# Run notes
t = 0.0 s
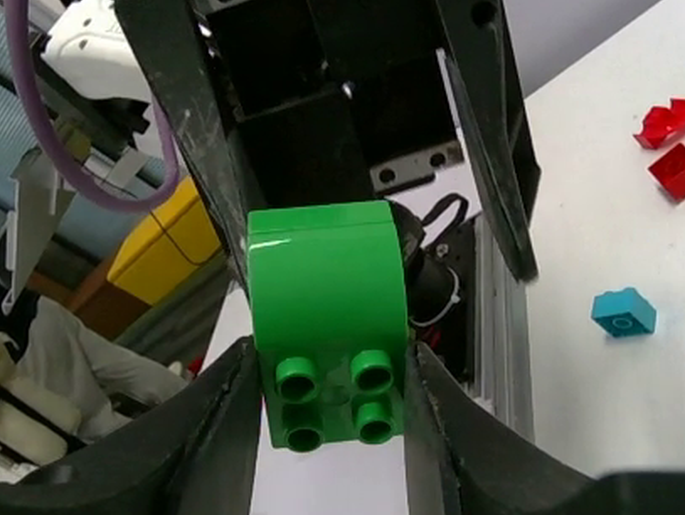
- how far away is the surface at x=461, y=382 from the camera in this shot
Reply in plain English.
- I'd estimate 585 millimetres.
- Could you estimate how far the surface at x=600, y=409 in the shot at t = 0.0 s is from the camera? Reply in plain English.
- Close to 456 millimetres.
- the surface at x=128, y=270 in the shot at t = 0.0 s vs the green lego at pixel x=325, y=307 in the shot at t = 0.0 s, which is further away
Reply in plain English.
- I think the surface at x=128, y=270 in the shot at t = 0.0 s.
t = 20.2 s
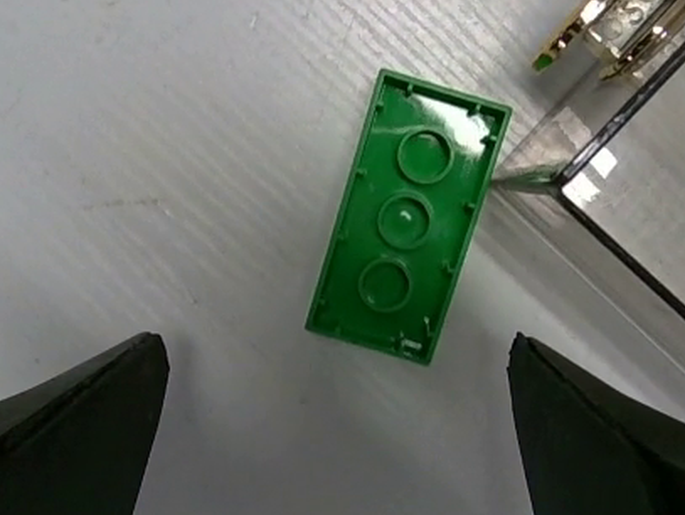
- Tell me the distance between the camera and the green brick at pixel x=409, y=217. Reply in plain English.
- I'd estimate 158 millimetres.
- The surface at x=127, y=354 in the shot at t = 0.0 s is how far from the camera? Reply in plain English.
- Maybe 2365 millimetres.
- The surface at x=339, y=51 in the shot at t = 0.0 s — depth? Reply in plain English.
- I'd say 223 millimetres.
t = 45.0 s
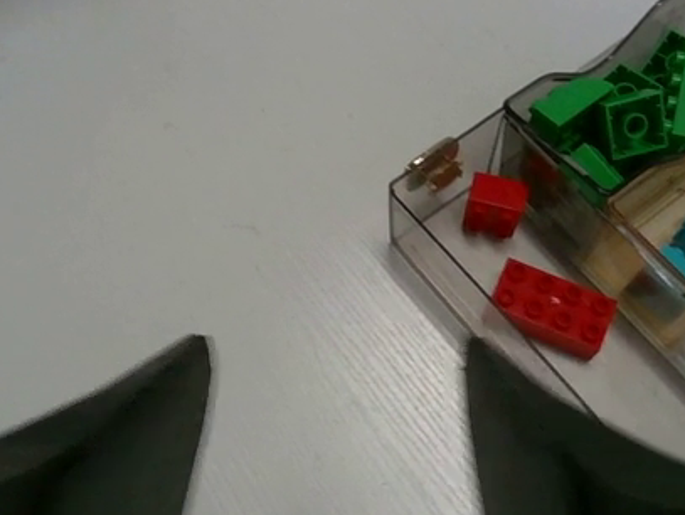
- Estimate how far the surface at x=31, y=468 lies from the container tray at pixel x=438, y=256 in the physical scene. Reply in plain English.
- Straight line: 289 millimetres.
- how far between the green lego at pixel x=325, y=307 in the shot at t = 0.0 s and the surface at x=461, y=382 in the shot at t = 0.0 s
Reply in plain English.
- Around 474 millimetres.
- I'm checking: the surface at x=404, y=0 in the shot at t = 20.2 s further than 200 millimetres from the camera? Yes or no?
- No.
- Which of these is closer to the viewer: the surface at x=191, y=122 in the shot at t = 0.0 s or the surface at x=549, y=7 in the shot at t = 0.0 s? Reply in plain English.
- The surface at x=191, y=122 in the shot at t = 0.0 s, I think.
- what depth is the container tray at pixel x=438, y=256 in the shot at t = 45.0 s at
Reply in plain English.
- Looks like 350 millimetres.
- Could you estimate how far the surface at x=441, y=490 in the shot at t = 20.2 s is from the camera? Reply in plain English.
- I'd estimate 175 millimetres.
